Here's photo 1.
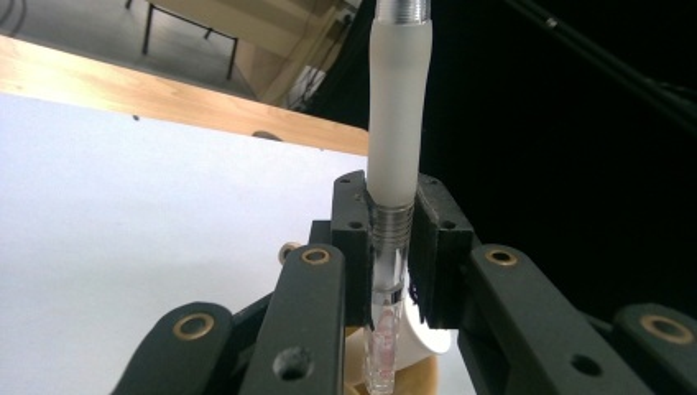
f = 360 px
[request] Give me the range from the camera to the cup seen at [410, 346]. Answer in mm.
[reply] approx. 140 millimetres
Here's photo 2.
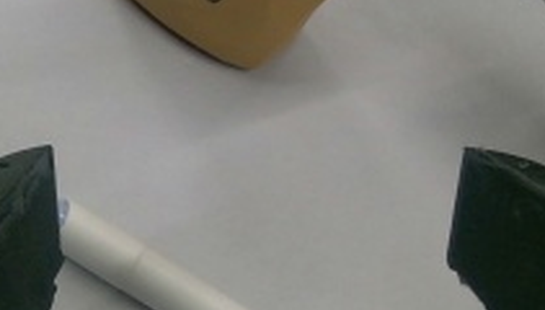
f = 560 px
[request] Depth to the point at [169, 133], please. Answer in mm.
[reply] approx. 179 millimetres
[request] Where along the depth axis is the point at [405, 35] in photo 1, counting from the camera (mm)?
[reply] approx. 75 millimetres
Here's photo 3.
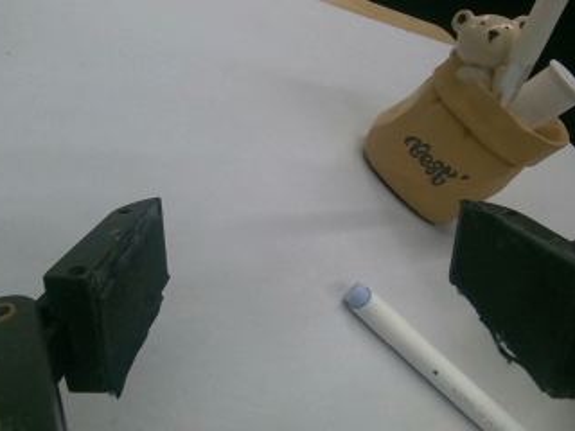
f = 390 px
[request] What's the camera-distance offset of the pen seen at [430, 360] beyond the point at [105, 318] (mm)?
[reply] approx. 105 millimetres
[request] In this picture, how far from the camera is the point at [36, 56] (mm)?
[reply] approx. 172 millimetres
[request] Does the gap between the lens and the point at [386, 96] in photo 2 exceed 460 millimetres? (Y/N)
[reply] N
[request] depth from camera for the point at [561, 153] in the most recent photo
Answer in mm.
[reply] approx. 479 millimetres
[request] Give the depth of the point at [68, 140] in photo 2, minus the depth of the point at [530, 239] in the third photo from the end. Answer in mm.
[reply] -888 millimetres
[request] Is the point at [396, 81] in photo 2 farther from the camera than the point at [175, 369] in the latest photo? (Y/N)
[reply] Y
